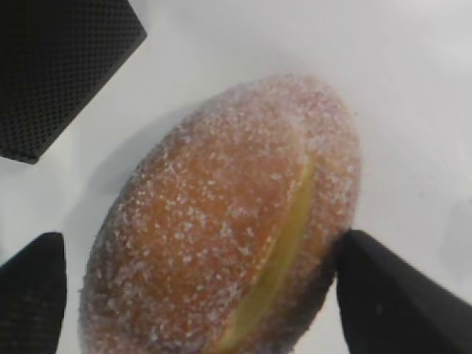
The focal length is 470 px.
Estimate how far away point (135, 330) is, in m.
0.115
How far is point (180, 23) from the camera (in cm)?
18.9
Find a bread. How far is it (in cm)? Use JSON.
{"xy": [207, 280], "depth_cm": 11.1}
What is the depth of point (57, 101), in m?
0.173
